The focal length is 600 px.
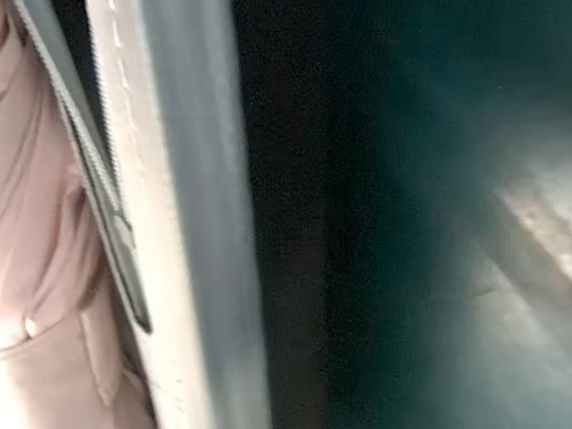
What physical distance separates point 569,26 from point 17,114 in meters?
0.112

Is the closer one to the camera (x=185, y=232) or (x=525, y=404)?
(x=185, y=232)

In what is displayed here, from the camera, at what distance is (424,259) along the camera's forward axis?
0.404 feet

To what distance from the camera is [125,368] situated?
0.167 meters

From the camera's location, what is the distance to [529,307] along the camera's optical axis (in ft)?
0.375

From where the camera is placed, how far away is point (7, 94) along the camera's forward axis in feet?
0.437

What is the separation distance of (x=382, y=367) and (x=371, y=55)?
0.219 ft

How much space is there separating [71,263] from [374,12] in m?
0.090

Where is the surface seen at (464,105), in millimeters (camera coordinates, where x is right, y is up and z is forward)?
(31, 18, 107)

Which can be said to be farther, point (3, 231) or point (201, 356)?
point (3, 231)

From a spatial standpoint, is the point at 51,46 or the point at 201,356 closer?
the point at 201,356

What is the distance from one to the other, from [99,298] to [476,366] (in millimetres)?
93

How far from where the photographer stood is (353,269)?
134mm

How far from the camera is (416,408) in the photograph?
0.139 meters

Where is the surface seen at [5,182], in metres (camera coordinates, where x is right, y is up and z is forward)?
(-0.063, 0.007, 0.136)

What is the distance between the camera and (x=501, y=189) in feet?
0.357

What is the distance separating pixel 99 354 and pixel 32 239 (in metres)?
0.034

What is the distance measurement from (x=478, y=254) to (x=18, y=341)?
4.22 inches

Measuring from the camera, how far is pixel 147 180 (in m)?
0.082

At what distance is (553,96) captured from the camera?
0.322 feet

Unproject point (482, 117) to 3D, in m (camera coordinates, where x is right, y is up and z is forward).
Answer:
(0.034, 0.016, 0.106)
